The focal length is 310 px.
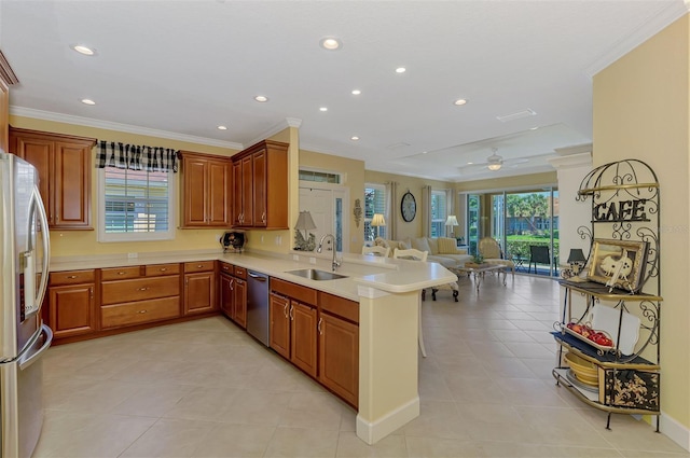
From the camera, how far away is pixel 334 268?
318 centimetres

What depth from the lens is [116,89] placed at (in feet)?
9.93

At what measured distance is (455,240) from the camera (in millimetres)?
8289

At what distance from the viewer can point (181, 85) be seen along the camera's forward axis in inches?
115

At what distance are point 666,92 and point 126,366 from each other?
188 inches

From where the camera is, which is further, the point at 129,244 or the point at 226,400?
the point at 129,244

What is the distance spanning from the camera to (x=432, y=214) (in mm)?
9141

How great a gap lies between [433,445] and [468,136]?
4037mm

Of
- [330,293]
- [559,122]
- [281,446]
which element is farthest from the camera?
[559,122]

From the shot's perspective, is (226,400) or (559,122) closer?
(226,400)

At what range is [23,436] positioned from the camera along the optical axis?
5.47 ft

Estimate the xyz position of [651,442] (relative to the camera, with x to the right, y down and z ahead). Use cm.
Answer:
(190, 132, 193)

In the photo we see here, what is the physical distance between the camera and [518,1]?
1.80 m

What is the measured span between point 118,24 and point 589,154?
391cm

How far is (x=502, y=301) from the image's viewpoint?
214 inches

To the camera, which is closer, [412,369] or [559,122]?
[412,369]

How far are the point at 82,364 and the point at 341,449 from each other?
9.00 feet

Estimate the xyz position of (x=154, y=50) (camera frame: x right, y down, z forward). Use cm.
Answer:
(-141, -133, 231)

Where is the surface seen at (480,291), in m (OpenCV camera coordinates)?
(2.69, 1.24, 6.18)

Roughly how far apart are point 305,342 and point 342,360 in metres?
0.49

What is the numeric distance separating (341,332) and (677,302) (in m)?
2.13

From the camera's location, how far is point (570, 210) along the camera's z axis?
3.10m

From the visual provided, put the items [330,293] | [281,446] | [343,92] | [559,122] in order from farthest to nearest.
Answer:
1. [559,122]
2. [343,92]
3. [330,293]
4. [281,446]
